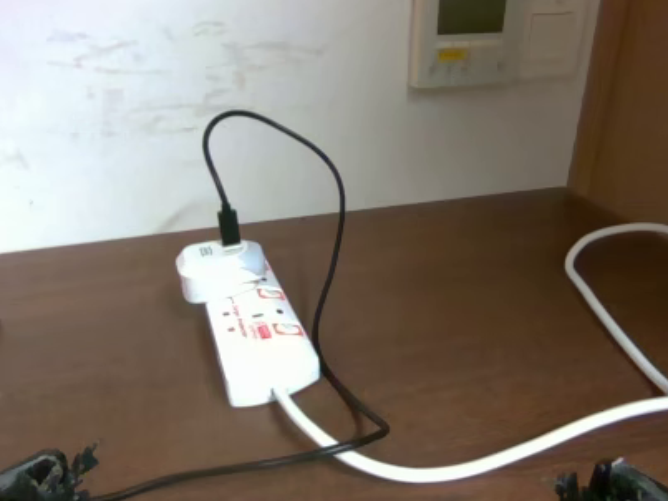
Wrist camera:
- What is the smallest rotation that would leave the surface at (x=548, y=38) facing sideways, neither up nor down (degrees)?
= 2
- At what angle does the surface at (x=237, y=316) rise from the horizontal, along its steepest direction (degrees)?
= 3
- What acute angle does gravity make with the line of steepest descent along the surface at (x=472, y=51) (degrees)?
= 3
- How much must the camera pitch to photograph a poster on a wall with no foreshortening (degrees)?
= 26
